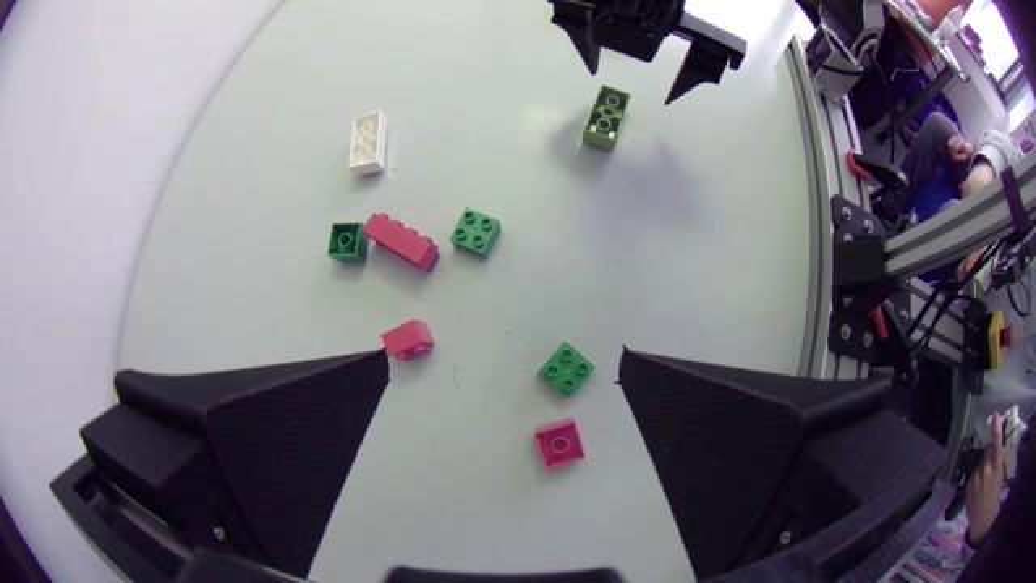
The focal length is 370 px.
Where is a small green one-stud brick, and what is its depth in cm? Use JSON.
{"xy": [567, 370], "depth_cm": 26.4}
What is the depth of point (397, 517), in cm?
26.1
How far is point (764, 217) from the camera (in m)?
0.30
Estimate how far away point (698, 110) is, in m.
0.33
